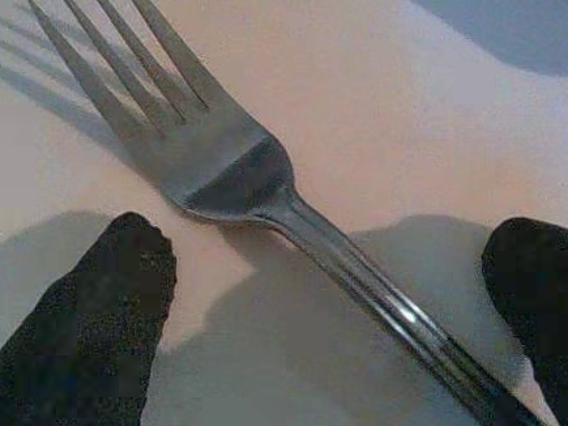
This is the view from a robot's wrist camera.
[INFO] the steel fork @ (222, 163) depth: 0.11 meters
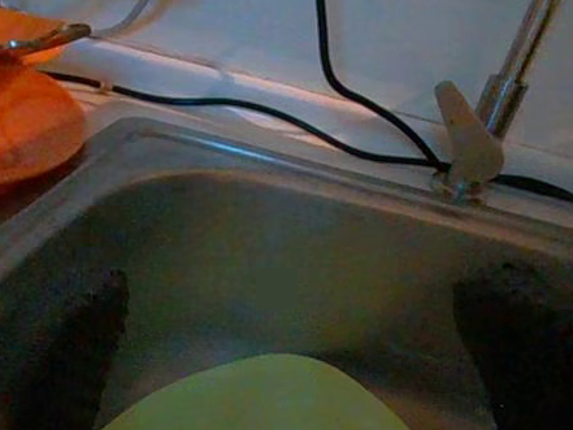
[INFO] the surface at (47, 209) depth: 0.26 meters
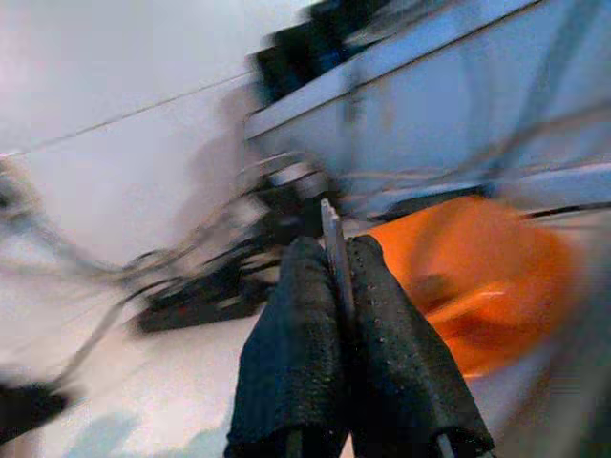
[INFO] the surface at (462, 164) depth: 0.46 meters
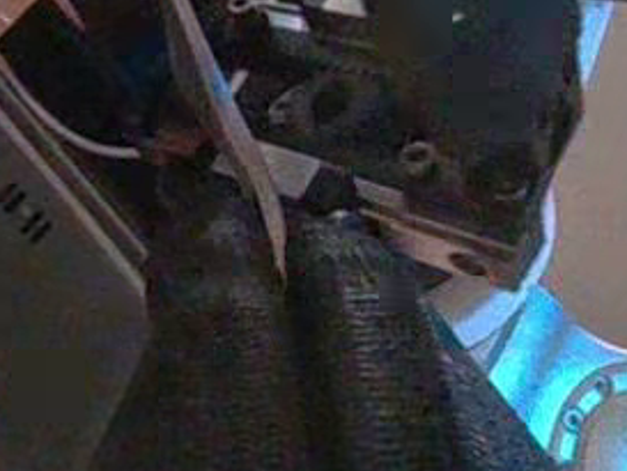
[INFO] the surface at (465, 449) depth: 0.06 meters
